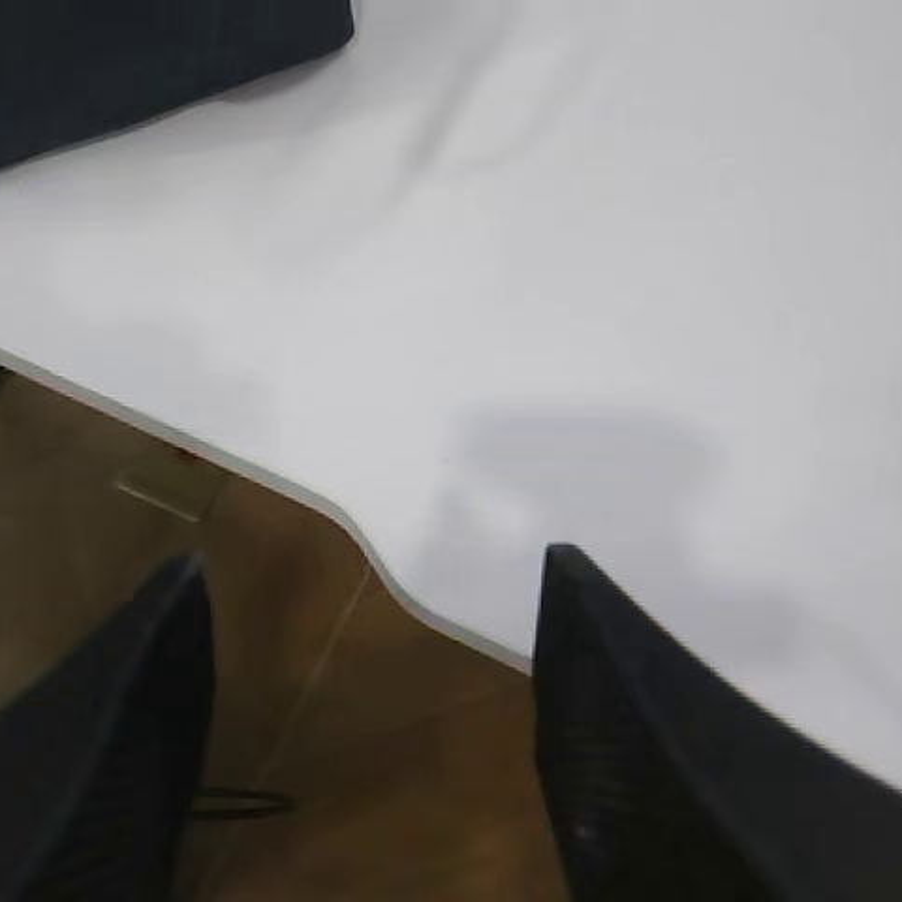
The bag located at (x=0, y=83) is how far from the camera?
Answer:
The camera is 16.3 inches from the bag.
How much should the claw move across and up or down to aim at the bag?
Answer:
Translate 6.2 inches to the left and 1.5 inches up.
